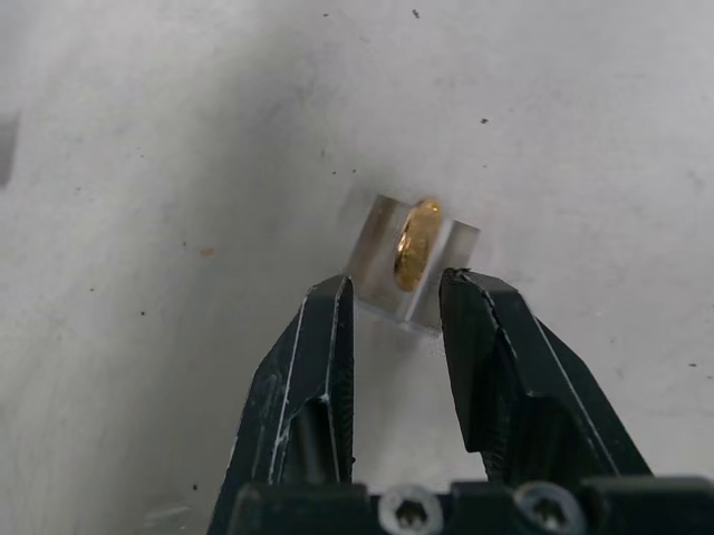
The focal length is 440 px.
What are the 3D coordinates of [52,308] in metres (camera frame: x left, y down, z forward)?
(0.094, 0.013, 0.138)

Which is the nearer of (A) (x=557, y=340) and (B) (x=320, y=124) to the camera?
(A) (x=557, y=340)

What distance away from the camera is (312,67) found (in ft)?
0.517

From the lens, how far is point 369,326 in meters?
0.122

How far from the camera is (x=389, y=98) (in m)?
0.150

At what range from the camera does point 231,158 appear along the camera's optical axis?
0.489 feet

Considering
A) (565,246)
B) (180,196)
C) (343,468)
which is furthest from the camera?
(180,196)

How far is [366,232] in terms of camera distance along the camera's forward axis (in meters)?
0.134

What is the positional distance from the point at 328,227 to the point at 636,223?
0.294ft

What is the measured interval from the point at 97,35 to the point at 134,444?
15.2cm

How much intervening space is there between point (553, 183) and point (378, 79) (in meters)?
0.069

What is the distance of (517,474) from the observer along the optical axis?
2.63 inches

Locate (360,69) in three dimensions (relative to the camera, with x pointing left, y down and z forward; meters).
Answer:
(-0.004, -0.070, 0.156)

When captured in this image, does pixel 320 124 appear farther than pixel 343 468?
Yes

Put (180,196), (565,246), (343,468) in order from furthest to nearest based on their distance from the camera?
1. (180,196)
2. (565,246)
3. (343,468)

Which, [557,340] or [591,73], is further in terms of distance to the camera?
[591,73]

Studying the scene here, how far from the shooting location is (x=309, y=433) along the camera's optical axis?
6.2 cm

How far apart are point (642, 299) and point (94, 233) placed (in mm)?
167

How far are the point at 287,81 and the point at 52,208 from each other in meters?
0.092

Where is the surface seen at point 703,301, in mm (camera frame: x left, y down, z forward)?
(-94, 9, 116)

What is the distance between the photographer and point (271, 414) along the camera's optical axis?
0.062 meters

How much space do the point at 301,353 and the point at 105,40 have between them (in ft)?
0.543

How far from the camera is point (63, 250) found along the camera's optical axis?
14.4cm
